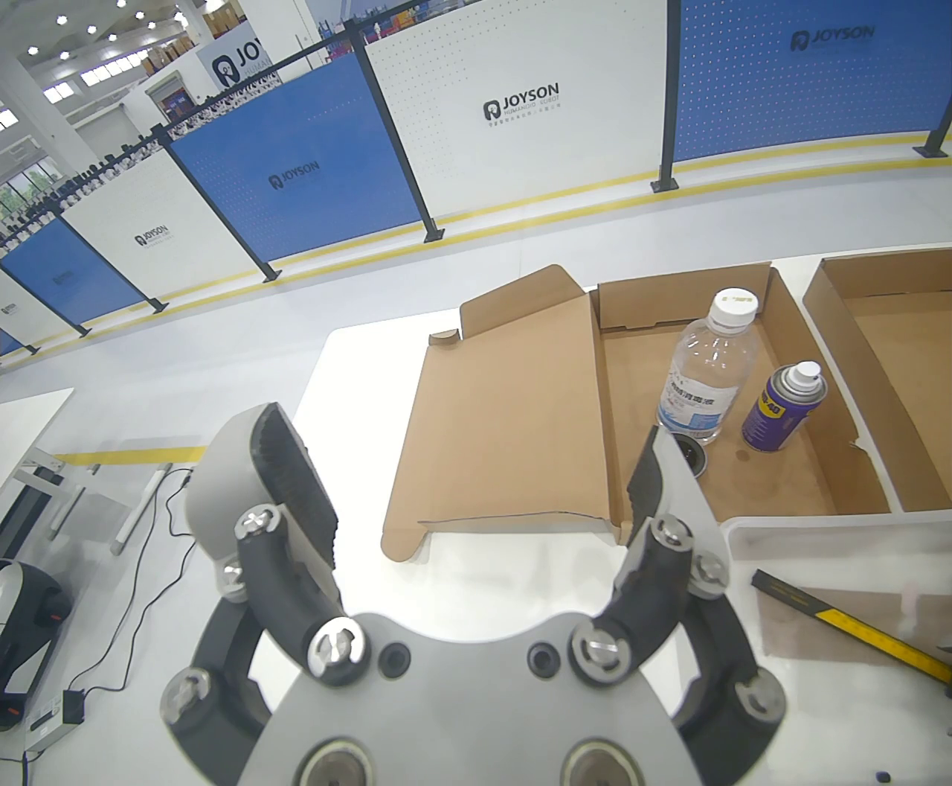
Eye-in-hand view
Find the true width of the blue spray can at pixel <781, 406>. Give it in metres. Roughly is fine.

My estimate is 0.04 metres.

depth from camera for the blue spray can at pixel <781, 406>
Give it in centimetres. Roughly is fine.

The blue spray can at pixel <781, 406> sits about 30 centimetres away.

